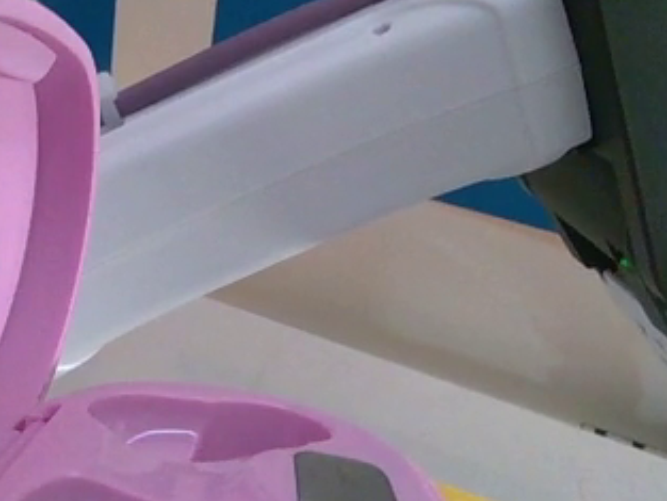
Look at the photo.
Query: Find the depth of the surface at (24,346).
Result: 8.6 cm.
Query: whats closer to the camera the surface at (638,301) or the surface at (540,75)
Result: The surface at (540,75).
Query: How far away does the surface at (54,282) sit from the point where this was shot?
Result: 8.9 cm.
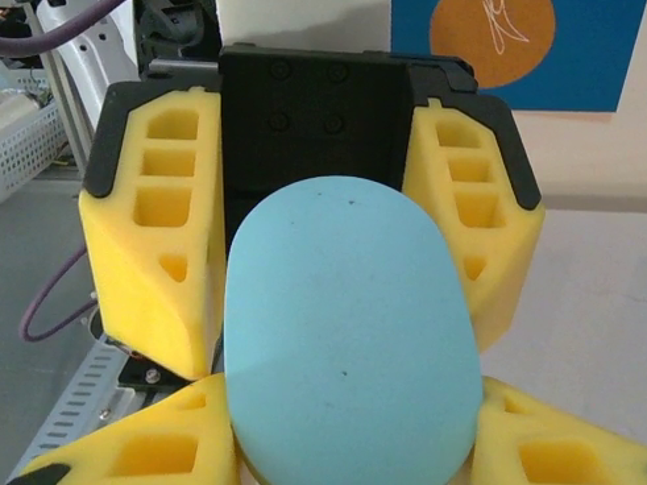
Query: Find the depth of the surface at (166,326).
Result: 9.4 cm.
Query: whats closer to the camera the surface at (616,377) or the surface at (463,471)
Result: The surface at (463,471).
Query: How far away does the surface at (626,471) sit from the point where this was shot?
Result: 6.2 cm.
